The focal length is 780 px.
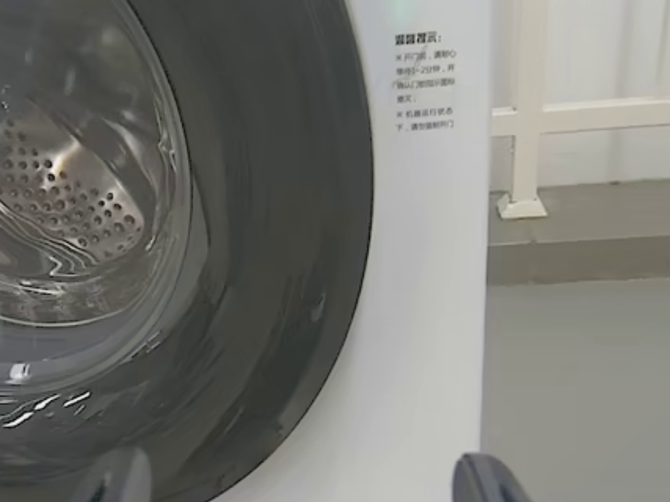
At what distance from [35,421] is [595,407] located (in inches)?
26.23

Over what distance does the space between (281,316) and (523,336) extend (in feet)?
2.399

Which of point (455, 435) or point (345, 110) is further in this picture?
point (455, 435)

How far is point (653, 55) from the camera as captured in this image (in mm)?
1189

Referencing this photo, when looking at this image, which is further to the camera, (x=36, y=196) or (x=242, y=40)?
(x=36, y=196)

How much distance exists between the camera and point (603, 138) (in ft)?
4.181

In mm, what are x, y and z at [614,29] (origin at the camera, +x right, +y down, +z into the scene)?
(394, -313, 1177)

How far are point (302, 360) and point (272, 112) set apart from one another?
124 millimetres

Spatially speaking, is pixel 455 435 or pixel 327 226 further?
pixel 455 435

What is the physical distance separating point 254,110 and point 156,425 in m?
0.189

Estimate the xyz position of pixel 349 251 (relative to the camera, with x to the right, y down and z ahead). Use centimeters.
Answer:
(0.5, 0.1, 36.3)

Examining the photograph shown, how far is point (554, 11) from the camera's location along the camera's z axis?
116.9 cm

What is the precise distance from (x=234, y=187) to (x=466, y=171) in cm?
11.5

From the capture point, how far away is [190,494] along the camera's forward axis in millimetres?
432

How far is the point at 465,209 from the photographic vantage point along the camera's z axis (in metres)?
0.402

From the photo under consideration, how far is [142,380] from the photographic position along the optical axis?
0.432 meters

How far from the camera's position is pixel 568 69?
1.203 meters

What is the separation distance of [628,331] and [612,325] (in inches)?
0.95

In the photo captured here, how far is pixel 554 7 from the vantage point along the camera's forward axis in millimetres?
1165

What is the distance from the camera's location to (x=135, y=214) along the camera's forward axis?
45.3cm

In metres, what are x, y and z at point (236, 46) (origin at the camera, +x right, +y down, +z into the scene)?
(-0.043, -0.087, 0.340)
